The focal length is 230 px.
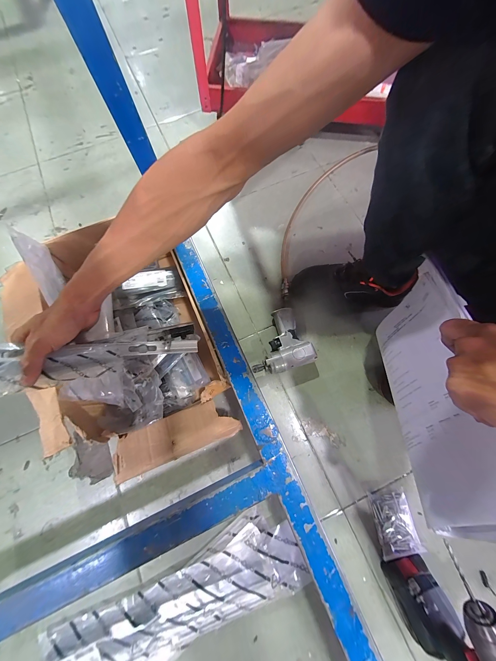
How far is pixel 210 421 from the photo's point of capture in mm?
404

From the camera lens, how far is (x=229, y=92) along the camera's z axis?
634mm

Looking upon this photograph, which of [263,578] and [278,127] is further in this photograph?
[263,578]

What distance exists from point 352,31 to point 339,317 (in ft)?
1.59

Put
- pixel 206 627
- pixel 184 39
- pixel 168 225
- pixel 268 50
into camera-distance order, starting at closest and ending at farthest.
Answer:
pixel 168 225 → pixel 206 627 → pixel 268 50 → pixel 184 39

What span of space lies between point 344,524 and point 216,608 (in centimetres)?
26.6

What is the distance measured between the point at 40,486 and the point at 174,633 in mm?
365

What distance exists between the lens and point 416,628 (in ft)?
1.16

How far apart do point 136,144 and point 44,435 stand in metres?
0.52

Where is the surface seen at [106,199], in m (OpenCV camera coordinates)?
(-0.428, -0.397, 0.697)

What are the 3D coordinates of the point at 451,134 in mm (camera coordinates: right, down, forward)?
(155, -149, 175)

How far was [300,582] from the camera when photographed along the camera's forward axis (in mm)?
401

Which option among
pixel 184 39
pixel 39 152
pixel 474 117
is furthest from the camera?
pixel 184 39

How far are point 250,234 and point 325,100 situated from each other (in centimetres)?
48.0

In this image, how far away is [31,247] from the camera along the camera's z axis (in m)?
0.40

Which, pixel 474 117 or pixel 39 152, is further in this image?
pixel 39 152

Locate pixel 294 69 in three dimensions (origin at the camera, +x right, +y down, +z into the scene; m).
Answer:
(0.034, -0.195, 0.172)

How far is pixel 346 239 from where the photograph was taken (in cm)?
62.6

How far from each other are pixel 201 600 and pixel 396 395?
47.1 centimetres

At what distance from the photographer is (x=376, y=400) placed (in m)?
0.51

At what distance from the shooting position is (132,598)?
0.40 metres

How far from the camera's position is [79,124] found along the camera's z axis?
0.76m

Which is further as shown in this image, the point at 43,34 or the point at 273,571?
the point at 43,34
